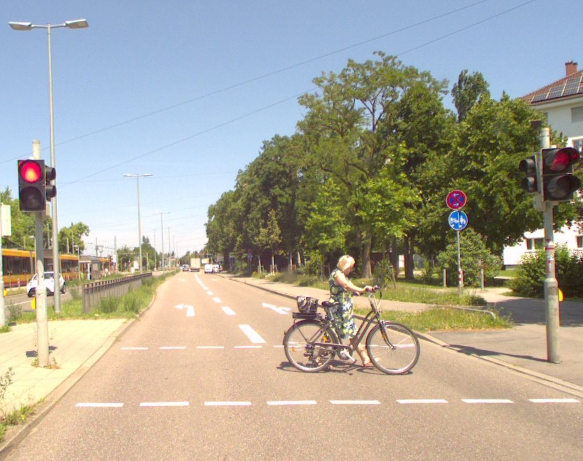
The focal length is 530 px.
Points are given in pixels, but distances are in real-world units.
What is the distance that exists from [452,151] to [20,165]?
30.2 metres

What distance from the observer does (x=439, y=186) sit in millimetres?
36850

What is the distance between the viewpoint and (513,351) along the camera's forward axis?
30.9 feet

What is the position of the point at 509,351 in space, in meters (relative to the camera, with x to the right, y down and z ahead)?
(3.34, 1.95, 9.42)

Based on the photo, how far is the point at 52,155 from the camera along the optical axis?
14679 millimetres

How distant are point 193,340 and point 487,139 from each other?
2600cm

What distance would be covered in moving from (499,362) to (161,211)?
64.7 metres

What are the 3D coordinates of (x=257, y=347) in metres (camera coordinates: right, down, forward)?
(-0.71, 2.13, 9.76)

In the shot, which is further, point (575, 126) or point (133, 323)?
point (575, 126)

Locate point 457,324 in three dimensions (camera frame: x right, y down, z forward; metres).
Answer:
(3.22, 1.94, 11.84)

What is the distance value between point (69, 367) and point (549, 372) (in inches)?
259

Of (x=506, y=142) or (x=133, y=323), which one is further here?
(x=506, y=142)

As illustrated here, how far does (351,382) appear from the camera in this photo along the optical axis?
6.99 m

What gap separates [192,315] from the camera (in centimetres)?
1579

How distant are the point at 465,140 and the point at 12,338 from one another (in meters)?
29.0

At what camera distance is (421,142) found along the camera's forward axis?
40697 millimetres

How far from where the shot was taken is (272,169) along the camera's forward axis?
196 ft

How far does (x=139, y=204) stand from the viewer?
4063 centimetres

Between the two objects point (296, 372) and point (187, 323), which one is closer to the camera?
point (296, 372)

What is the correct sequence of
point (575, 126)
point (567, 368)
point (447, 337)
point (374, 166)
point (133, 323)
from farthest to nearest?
point (575, 126) → point (374, 166) → point (133, 323) → point (447, 337) → point (567, 368)

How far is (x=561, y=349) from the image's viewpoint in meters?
9.49

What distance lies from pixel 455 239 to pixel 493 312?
1655 cm

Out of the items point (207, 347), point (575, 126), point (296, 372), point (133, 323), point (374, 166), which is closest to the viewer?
point (296, 372)
